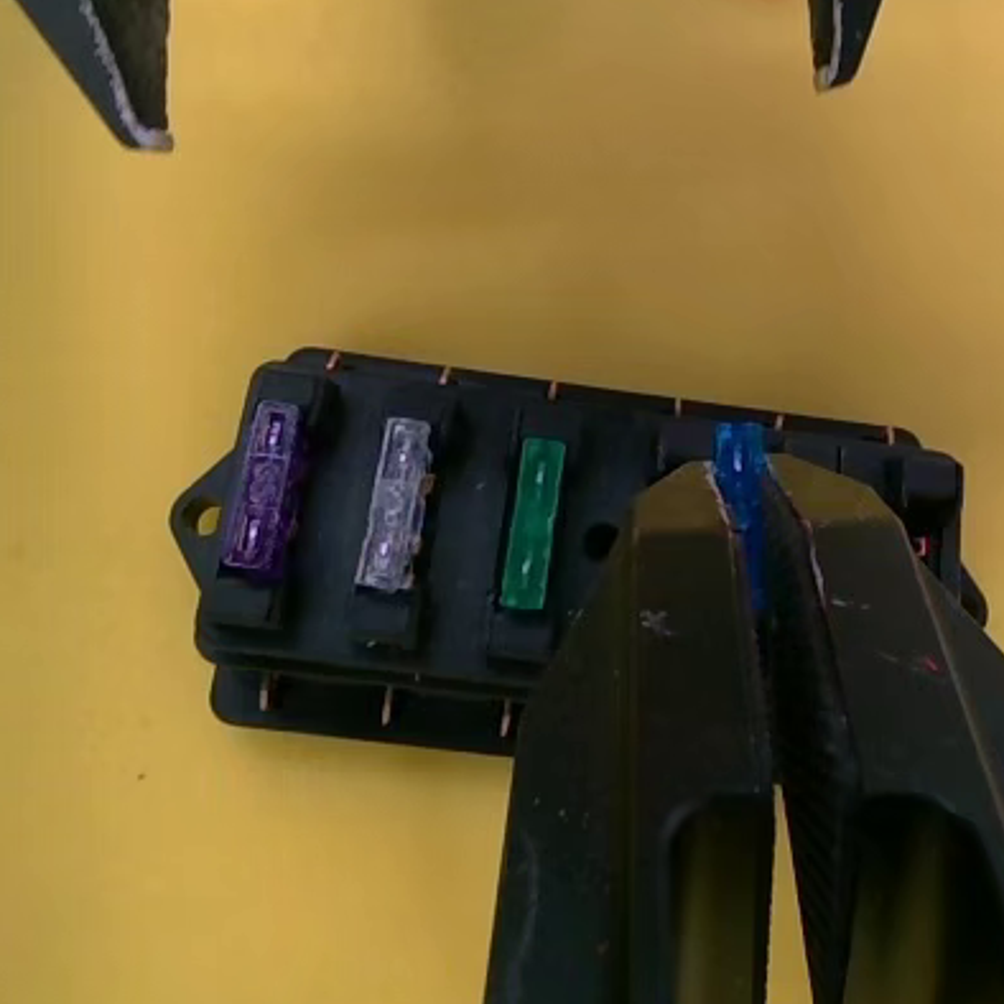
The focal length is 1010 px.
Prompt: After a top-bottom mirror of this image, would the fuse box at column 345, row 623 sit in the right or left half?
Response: Left.

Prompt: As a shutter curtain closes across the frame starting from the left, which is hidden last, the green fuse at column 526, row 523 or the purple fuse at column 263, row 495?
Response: The green fuse.

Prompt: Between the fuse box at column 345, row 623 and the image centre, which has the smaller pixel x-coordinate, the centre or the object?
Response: The object.

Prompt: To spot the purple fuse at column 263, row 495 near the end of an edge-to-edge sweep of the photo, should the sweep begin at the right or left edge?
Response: Right.

